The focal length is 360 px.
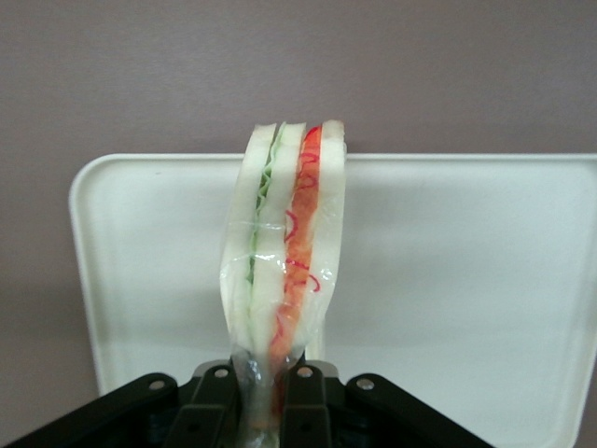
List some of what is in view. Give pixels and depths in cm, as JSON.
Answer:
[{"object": "sandwich", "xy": [284, 271], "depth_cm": 13.8}]

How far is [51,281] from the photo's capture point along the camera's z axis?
25.5 cm

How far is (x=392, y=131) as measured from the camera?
0.795ft

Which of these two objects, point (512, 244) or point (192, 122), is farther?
point (512, 244)

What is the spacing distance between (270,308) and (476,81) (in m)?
0.207

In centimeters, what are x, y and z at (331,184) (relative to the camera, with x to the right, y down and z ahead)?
(1.3, -1.9, 15.6)

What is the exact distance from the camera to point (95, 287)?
25.3cm

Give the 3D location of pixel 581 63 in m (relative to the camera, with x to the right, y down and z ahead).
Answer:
(0.185, -0.110, 0.239)

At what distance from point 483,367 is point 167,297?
10.01 inches

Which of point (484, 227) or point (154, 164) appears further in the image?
point (484, 227)

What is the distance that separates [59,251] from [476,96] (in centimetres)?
30.4

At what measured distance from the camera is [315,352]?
14.6cm

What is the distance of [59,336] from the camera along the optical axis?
0.870 ft

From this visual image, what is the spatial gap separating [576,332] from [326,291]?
0.872 feet

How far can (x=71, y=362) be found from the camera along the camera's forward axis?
0.271 m

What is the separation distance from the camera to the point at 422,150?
0.247 meters

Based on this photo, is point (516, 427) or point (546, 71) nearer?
point (546, 71)

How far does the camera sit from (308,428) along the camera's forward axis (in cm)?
8.5
